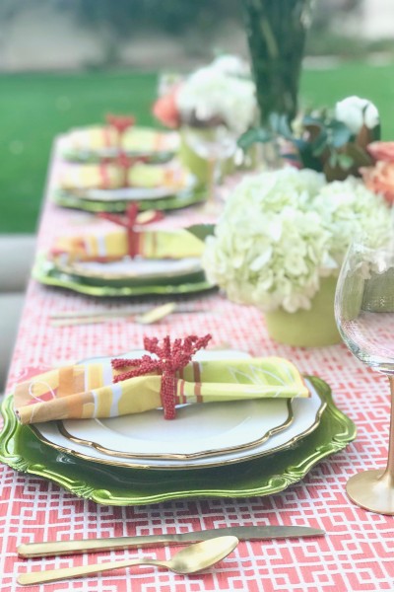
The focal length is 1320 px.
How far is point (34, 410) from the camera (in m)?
1.34
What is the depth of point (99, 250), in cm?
199.6
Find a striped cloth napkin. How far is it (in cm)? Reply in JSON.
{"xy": [147, 388], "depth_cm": 139.7}
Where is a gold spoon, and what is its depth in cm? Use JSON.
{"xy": [175, 562], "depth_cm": 119.7}
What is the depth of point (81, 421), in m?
1.37
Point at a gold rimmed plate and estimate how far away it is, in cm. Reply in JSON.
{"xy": [182, 434], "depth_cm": 136.1}
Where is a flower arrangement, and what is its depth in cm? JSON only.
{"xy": [288, 236], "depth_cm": 158.8}
